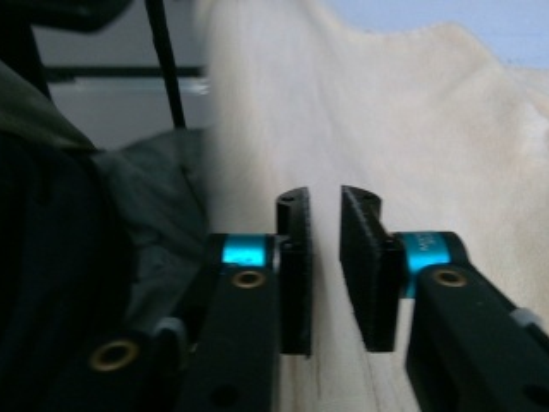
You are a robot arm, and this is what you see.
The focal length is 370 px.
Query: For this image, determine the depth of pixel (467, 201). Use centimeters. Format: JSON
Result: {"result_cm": 27.2}
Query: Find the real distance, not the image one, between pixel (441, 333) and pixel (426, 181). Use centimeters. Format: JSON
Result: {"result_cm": 24.6}
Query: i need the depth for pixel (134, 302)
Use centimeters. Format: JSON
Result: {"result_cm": 30.1}
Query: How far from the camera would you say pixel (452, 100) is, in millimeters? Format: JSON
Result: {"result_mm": 337}
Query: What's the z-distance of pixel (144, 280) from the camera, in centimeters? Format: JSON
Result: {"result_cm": 31.4}
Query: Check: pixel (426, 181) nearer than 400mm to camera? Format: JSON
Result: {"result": true}
